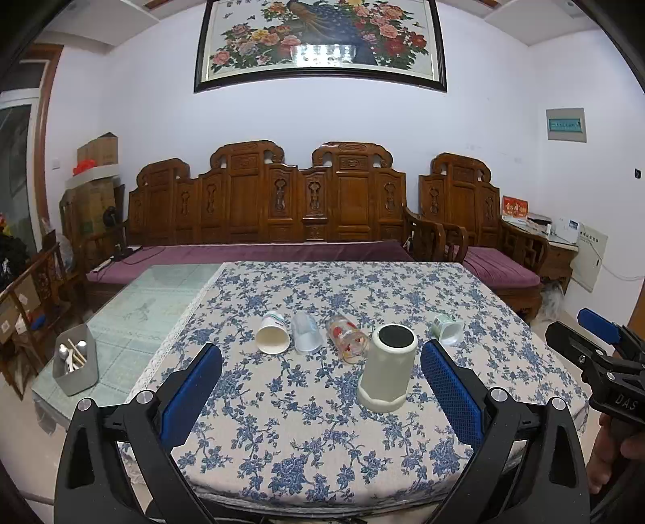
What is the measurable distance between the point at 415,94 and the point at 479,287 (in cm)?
140.1

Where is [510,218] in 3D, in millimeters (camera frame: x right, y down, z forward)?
(1447, -431, 1474)

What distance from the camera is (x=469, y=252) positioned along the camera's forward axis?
136.5 centimetres

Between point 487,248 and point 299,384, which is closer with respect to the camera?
point 299,384

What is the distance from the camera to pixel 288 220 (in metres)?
1.556

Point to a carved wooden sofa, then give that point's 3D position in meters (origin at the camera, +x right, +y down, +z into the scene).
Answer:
(266, 210), at (-0.362, -0.415, 1.544)

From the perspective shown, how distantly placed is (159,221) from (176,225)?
177mm

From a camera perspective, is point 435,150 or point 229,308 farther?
point 435,150

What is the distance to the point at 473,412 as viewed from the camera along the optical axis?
0.062 metres

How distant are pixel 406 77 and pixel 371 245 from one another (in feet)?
4.072

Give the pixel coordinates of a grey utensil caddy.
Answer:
(76,365)

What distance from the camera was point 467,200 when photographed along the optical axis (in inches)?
59.24

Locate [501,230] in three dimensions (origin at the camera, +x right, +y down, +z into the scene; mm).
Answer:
(1345, -326, 1491)

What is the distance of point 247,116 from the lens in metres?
1.375

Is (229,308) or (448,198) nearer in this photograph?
(229,308)

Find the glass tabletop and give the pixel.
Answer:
(161, 290)

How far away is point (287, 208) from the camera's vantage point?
1543 millimetres

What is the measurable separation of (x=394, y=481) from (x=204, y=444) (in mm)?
285

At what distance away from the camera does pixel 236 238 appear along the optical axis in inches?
62.22

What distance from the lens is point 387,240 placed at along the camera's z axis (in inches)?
60.27
